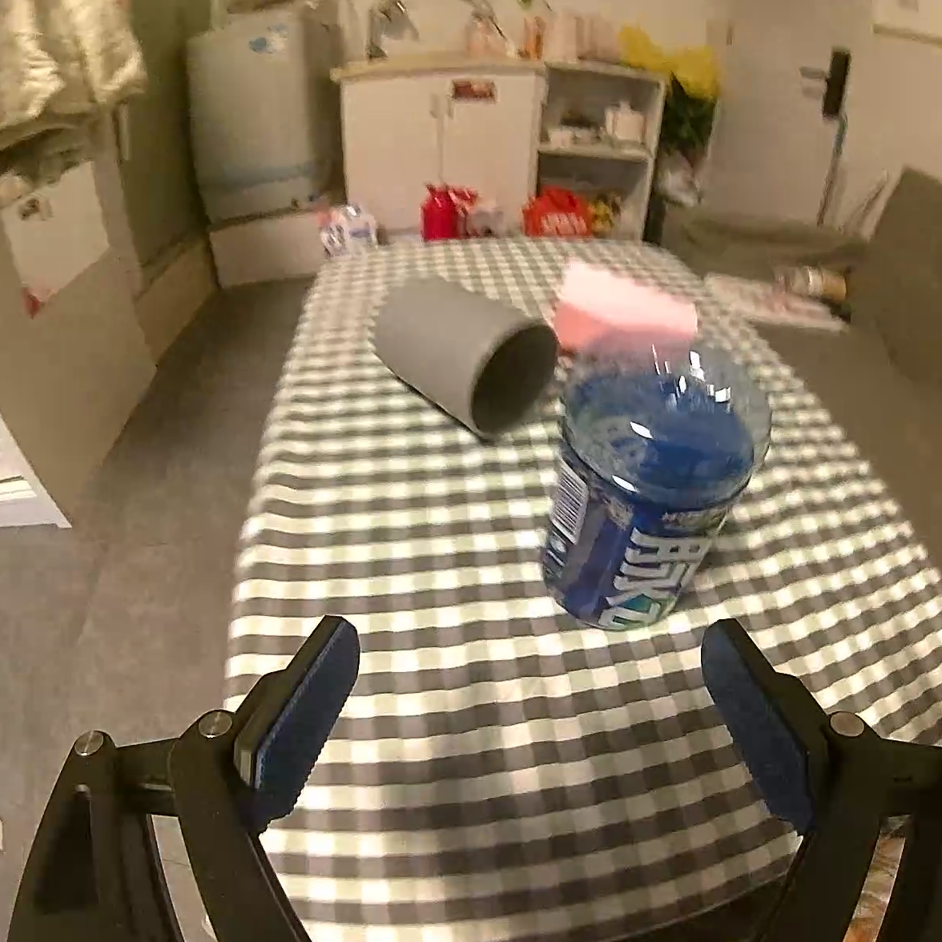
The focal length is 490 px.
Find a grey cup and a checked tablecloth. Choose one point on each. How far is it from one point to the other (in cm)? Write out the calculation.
Grey cup: pixel (468, 364), depth ≈ 24.0 cm
Checked tablecloth: pixel (468, 712), depth ≈ 17.8 cm
Gap across the image ≈ 15.0 cm
Depth gap = 24.0 - 17.8 = 6.2 cm
Straight-line distance = √(gap across the image² + depth gap²) = √(15.0² + 6.2²) = 16.2 cm
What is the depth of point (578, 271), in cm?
30.8
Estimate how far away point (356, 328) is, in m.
0.363
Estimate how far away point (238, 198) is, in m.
1.338
